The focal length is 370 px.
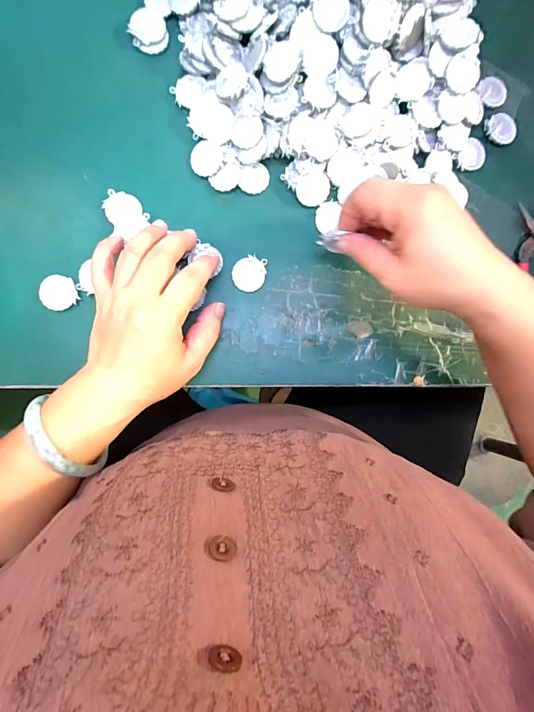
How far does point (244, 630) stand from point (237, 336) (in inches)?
7.93

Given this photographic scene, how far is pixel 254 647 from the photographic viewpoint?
0.149m

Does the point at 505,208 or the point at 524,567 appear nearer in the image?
the point at 524,567

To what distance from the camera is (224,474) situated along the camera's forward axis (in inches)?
8.38

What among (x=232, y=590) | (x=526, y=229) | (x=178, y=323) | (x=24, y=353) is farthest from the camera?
(x=526, y=229)

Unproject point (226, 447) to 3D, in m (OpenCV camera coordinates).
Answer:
(-0.026, 0.060, 0.241)

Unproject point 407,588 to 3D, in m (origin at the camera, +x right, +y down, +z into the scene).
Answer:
(0.063, 0.103, 0.164)

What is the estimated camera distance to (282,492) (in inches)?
8.09

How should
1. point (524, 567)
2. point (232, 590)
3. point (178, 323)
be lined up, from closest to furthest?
point (232, 590), point (524, 567), point (178, 323)

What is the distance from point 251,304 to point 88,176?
168 mm

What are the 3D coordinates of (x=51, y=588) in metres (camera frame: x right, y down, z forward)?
(-0.092, 0.099, 0.157)

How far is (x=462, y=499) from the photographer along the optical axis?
0.225 metres

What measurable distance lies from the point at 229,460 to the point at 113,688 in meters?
0.118

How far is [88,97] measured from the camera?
31.1cm

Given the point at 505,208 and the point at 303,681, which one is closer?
the point at 303,681

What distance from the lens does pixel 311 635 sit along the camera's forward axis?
153 mm

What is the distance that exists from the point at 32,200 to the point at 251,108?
7.52 inches

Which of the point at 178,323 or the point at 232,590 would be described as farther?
the point at 178,323

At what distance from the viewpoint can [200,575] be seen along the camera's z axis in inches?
6.34

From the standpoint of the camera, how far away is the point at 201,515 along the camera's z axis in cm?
18.4

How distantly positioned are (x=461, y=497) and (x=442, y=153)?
0.909ft

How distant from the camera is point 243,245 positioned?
0.308 m

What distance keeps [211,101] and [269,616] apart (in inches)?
14.01
